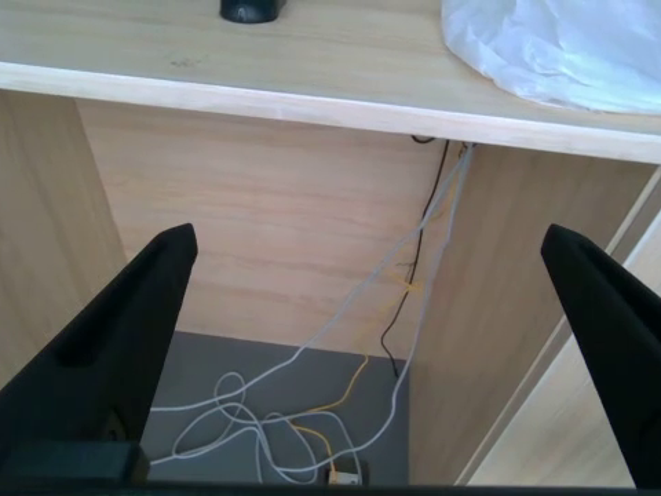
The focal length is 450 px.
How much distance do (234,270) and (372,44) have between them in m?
0.806

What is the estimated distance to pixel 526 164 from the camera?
53.2 cm

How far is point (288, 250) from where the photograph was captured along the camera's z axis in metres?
1.016

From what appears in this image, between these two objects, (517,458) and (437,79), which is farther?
(517,458)

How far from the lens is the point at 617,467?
1.788ft

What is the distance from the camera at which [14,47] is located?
0.983 feet

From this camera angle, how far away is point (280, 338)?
124.4 centimetres

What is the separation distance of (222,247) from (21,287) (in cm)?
39.0

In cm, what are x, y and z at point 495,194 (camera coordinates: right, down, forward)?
(23.2, -7.5, 63.4)

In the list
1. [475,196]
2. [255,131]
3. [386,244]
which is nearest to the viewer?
[475,196]

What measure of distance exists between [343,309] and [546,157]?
0.715m

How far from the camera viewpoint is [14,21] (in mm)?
339

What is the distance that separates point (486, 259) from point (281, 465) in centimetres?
70.9

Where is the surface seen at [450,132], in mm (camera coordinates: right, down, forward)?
(70, -67, 262)

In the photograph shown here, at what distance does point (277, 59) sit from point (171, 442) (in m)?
1.021

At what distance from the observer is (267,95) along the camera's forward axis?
10.38 inches

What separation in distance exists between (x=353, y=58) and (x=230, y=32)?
104mm

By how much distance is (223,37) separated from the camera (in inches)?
13.35

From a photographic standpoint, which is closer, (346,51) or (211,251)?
(346,51)

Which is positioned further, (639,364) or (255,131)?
(255,131)

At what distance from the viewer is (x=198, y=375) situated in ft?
3.877

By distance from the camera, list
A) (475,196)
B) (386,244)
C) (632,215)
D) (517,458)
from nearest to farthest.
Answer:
(632,215), (517,458), (475,196), (386,244)

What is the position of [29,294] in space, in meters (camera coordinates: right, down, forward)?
(-0.525, 0.081, 0.795)
